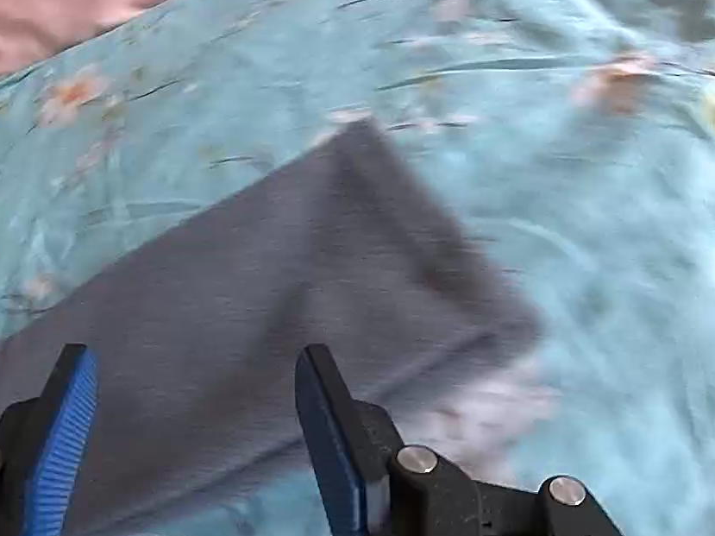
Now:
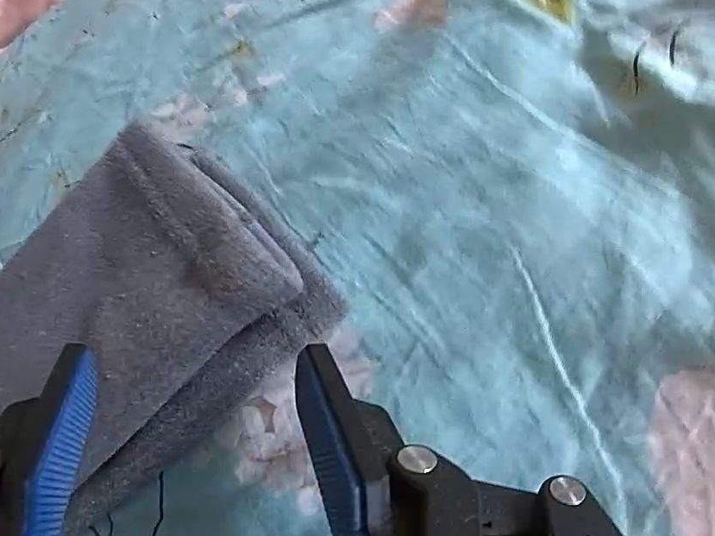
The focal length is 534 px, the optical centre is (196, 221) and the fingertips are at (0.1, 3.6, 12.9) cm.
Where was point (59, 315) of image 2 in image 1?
[249, 286]
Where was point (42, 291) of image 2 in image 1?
[232, 258]
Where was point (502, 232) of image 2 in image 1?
[670, 305]
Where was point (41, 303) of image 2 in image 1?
[228, 270]
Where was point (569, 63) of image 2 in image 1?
out of view
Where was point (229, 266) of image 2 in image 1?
[473, 277]
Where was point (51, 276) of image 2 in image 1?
[245, 246]
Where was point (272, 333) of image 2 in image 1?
[485, 348]
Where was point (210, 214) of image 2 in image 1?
[449, 227]
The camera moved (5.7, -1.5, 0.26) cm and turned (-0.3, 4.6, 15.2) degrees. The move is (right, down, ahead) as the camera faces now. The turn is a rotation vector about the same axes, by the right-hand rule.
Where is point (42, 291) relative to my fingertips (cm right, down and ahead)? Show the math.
Match in image 1: (232, 258)
Lens distortion: small
Without the rotation = (232, 258) rotated by (0.3, -4.6, -15.2) degrees = (198, 250)
Parallax in x = 198 - 42 = 156 px
Pixels from centre = 198 - 196 = 2 px
Depth = (focal length · move right - pixels from centre · move ahead) / parallax = (534 · 5.7 - 2 · 0.26) / 156 = (3043.8 - 0.52) / 156 = 3043.28 / 156 = 19.5 cm
Right of the camera ≈ -5.8 cm
Down from the camera ≈ 2.6 cm
From the fingertips = (right, down, depth) - fingertips = (-5.8, 2.6, 19.5) - (0.1, 3.6, 12.9) = (-5.9, -1.0, 6.6) cm
Between the fingers? no
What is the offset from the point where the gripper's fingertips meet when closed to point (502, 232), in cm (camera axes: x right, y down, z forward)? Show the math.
Match in image 1: (670, 305)
Lens distortion: too large to triangulate
Depth by eye ≈ 12.0 cm
Right of the camera ≈ 7.8 cm
Down from the camera ≈ 0.3 cm
From the fingertips = (right, down, depth) - fingertips = (7.8, 0.3, 12.0) - (0.1, 3.6, 12.9) = (7.7, -3.3, -0.9) cm
Between the fingers? no
